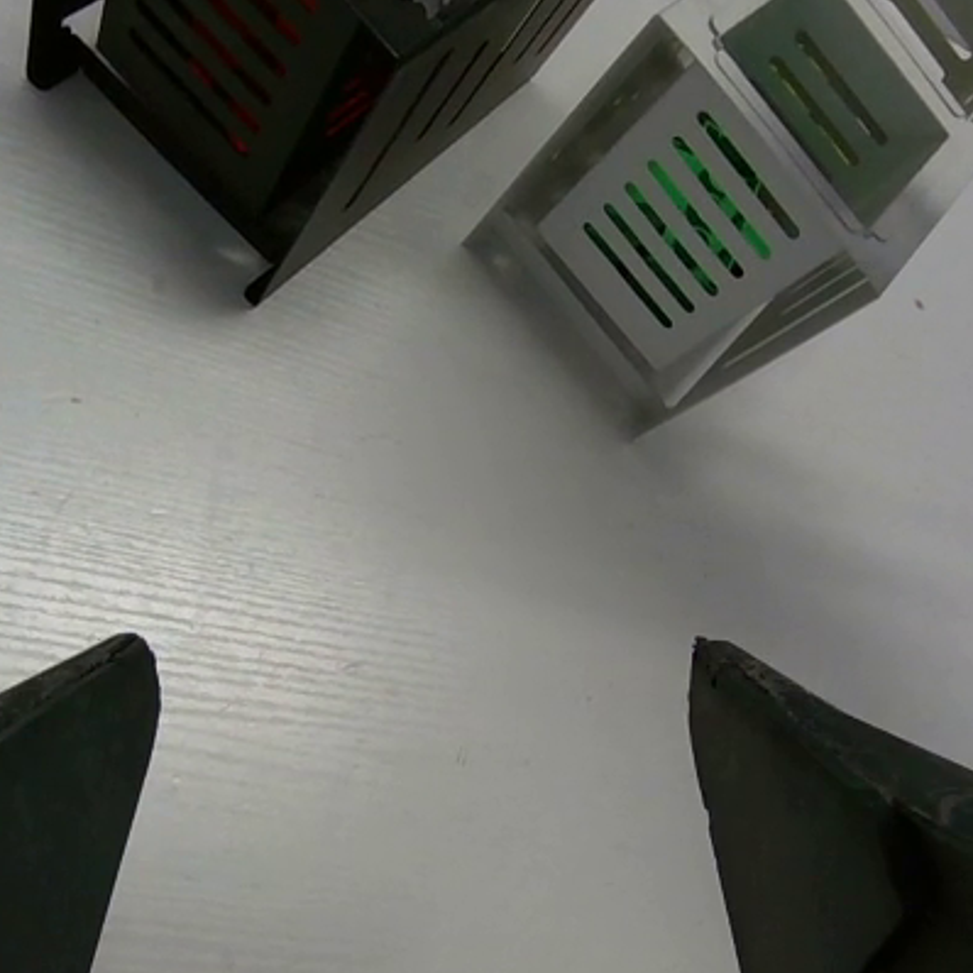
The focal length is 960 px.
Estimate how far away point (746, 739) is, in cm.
11.9
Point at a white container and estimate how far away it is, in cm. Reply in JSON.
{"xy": [685, 275], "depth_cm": 34.2}
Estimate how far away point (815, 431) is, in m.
0.456
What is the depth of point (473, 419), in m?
0.369
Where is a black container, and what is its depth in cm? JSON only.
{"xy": [294, 84], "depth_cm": 26.7}
